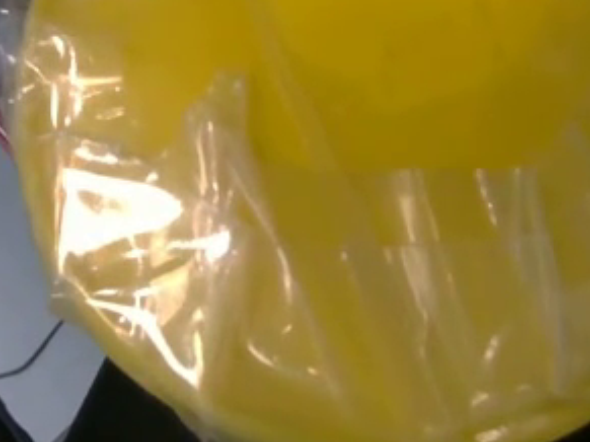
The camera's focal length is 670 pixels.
The point at x=35, y=376 is at a depth of 1.32m.
The estimated depth of the point at x=5, y=382 from the camera is 1.32m.
In the real scene, the point at x=5, y=288 and the point at x=5, y=382 are separated by 0.20m, point to point.
